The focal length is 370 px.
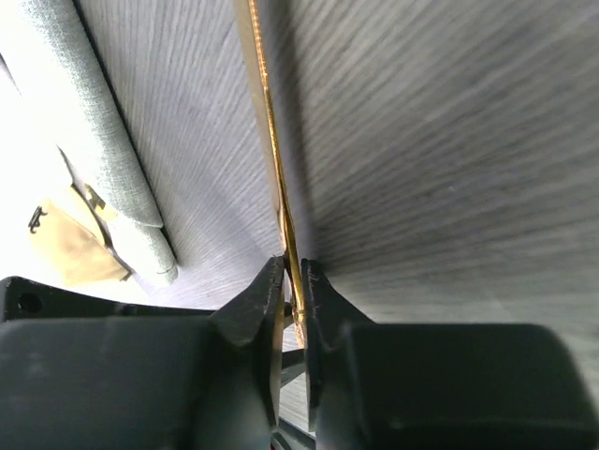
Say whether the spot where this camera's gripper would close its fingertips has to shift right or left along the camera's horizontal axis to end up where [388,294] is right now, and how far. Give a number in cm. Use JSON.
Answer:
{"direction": "right", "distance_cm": 3.2}

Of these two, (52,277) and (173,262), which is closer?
(173,262)

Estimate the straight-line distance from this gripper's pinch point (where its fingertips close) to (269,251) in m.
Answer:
0.027

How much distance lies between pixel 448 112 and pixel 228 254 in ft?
0.553

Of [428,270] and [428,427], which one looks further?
[428,270]

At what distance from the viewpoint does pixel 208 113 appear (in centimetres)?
14.0

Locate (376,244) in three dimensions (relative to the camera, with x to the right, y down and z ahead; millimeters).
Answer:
(23, 6, 112)

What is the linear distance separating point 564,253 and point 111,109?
0.709 ft

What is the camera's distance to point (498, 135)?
6.8 cm

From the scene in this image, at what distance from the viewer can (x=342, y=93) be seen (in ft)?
0.289

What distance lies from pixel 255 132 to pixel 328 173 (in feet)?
0.106

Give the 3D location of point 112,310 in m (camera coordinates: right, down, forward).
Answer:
(-0.075, 0.034, 0.145)

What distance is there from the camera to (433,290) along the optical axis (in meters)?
0.105

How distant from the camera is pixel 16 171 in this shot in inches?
23.45

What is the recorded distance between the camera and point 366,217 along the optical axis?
4.25 inches

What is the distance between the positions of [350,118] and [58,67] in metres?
0.165

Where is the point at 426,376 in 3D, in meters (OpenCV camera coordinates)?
(0.011, 0.013, 0.032)

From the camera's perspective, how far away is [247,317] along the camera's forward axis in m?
0.086

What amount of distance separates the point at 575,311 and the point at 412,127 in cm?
5.2

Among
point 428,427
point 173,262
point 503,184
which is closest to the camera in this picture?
point 428,427

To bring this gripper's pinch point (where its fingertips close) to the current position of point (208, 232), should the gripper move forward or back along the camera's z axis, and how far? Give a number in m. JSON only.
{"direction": "forward", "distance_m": 0.073}

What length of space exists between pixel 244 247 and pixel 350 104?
0.391ft

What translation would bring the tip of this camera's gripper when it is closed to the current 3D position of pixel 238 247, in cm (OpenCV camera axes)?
(-3.1, -0.6, 5.0)

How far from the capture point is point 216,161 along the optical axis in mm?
159

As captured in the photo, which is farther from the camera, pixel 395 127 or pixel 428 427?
pixel 395 127

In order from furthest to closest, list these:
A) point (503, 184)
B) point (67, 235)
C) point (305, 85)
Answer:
1. point (67, 235)
2. point (305, 85)
3. point (503, 184)

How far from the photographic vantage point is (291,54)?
0.305ft
